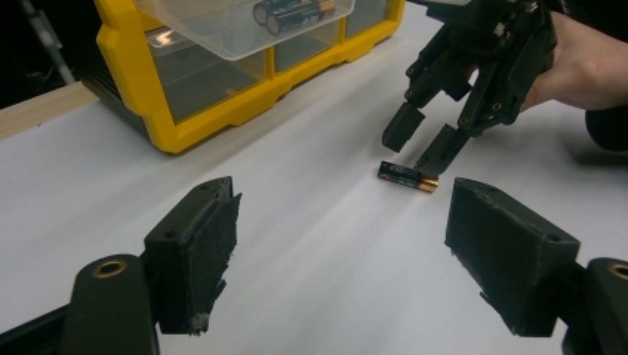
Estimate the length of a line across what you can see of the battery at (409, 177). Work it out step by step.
Physical size: about 5.0 cm
Edge pixels: (379, 168), (437, 186)
Size in the image = sqrt((437 - 379)^2 + (186 - 168)^2) = 61 px
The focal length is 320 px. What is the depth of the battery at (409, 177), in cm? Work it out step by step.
Depth = focal length * physical size / size in the image = 320 * 5.0 / 61 = 26.2 cm
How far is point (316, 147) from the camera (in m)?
0.304
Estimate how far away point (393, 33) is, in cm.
49.5
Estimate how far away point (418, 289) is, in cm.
21.1
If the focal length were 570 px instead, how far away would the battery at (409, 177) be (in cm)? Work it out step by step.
Depth = focal length * physical size / size in the image = 570 * 5.0 / 61 = 46.7 cm
